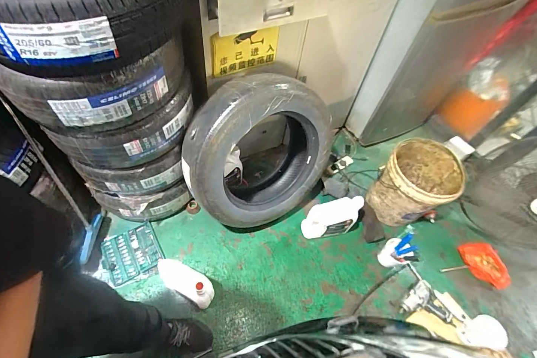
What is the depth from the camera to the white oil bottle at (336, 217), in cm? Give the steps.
Edge pixels: (301, 222), (363, 206)
Physical size across the view ≈ 31.6 cm
Apparent size = √((363 − 301)² + (222 − 206)²) = 64 px
Focal length ≈ 280 px
Depth = focal length × physical size ÷ apparent size = 280 × 31.6 ÷ 64 = 138.2 cm
